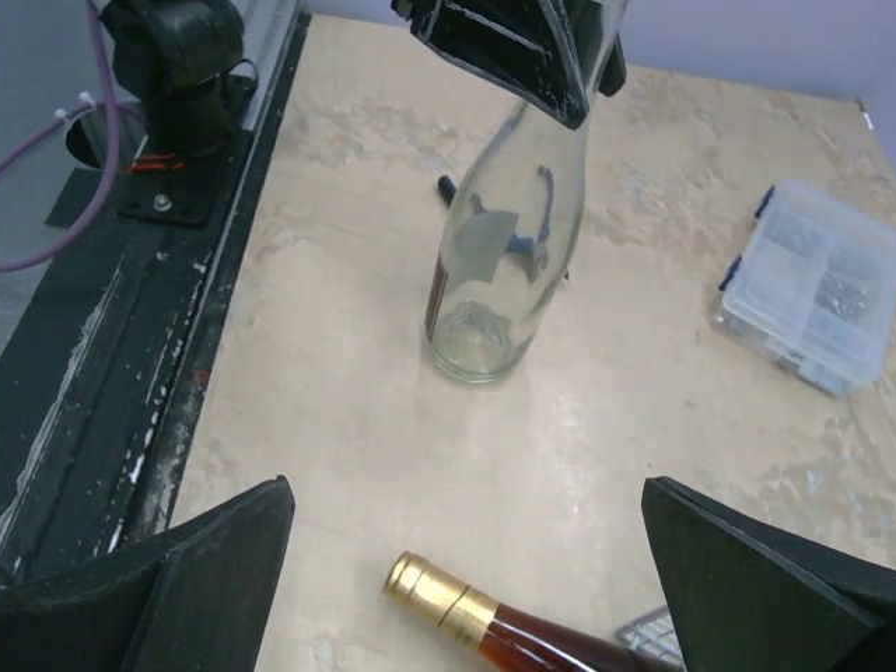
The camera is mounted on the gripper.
For the fingers to line up with the bottle near [525, 644], the hand should shift 0.029 metres right.
The distance from the camera to the bottle near [525, 644] comes out to 0.326 metres.
